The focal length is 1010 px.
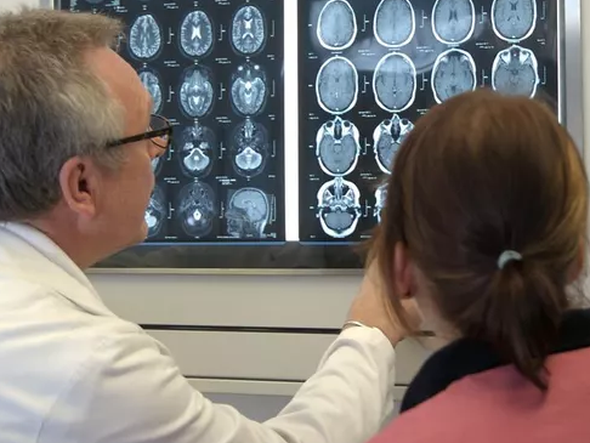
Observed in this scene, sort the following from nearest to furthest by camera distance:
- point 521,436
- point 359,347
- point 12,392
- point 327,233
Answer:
point 521,436
point 12,392
point 359,347
point 327,233

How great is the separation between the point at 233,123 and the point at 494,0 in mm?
438

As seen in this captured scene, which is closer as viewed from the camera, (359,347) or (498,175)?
(498,175)

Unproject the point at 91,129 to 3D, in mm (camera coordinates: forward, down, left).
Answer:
(1161, -107, 236)

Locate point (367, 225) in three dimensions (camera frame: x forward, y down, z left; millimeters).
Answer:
(1511, 5, -108)

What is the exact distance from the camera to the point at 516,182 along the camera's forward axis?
82 cm

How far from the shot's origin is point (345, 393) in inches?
48.1

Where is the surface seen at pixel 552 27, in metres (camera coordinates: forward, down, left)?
(1.40, -0.27, -0.36)

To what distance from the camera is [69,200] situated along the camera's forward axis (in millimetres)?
1173

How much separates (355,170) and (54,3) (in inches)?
23.2

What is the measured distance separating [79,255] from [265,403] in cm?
55

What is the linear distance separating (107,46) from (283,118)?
37 cm

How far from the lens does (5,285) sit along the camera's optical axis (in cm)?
107

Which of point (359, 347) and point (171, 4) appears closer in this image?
point (359, 347)

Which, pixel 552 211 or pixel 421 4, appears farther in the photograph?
pixel 421 4

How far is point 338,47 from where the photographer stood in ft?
4.97

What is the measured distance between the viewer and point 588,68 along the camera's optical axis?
1.38 m

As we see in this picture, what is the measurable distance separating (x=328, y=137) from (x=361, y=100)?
8cm

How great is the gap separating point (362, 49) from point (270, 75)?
0.49 feet

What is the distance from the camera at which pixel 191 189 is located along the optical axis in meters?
1.61

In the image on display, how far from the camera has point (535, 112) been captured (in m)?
0.85

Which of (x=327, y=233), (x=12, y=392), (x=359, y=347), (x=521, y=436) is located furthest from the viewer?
(x=327, y=233)

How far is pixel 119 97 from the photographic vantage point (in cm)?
120
